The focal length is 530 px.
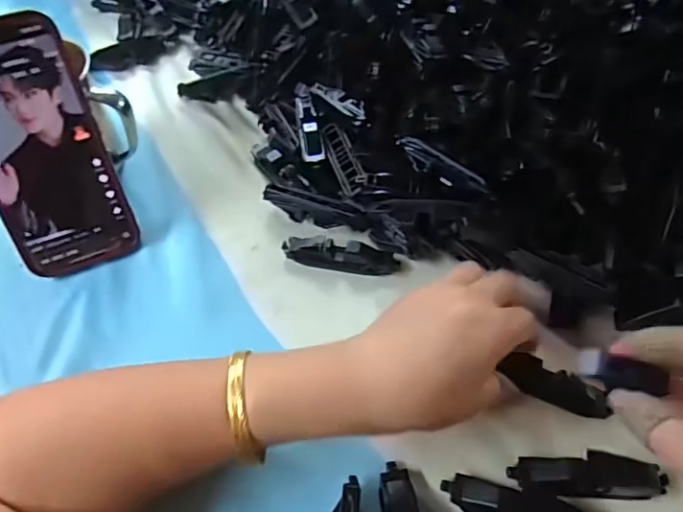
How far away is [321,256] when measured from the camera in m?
0.372

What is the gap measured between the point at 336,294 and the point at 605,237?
0.182 meters

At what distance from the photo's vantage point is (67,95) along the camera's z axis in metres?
0.343

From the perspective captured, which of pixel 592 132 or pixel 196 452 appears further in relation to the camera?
pixel 592 132

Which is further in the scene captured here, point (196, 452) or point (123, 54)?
point (123, 54)

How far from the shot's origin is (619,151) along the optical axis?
1.121 feet

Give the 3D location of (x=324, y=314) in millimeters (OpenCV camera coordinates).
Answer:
(-11, 40, 358)

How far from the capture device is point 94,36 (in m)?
0.537

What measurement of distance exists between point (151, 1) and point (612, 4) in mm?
431

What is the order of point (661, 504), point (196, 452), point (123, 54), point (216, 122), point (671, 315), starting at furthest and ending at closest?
point (123, 54) > point (216, 122) > point (671, 315) > point (661, 504) > point (196, 452)

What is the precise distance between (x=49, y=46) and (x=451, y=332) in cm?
29.6

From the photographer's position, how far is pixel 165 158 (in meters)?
0.440

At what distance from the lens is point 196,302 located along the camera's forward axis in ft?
1.177

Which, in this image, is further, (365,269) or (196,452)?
(365,269)

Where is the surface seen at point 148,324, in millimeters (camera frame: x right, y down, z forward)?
(-127, 45, 350)

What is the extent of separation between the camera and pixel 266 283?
0.369 m

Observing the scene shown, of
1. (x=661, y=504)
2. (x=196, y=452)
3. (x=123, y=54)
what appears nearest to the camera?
(x=196, y=452)

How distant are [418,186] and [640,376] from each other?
0.581ft

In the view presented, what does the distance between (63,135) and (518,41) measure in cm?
31.1

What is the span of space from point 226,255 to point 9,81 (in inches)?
6.72

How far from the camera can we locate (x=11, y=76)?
0.328 meters

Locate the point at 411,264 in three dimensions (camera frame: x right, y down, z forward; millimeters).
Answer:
(49, 6, 377)

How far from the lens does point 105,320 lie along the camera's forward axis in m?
0.355
